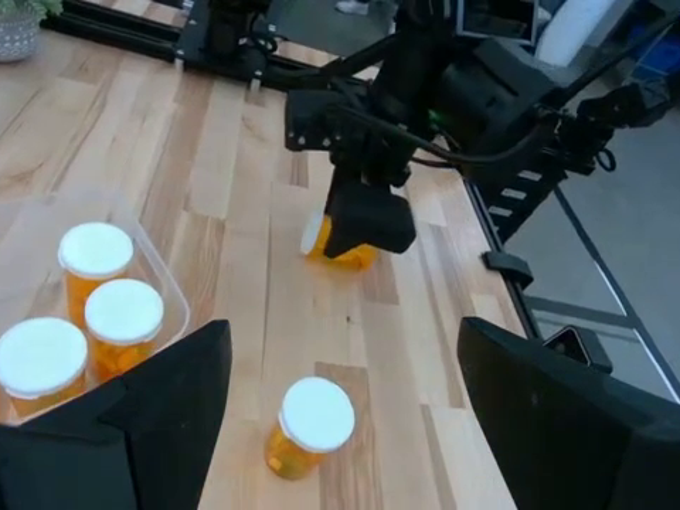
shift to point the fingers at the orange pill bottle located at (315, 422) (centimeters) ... left: 0.6 and down: 12.7
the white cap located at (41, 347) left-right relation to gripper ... left
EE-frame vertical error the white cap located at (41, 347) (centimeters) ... down: 5.9
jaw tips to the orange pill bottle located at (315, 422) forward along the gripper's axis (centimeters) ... 12.4
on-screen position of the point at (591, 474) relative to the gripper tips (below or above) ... below
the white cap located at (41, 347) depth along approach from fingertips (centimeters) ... 9.4
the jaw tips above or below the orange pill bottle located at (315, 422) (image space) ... above
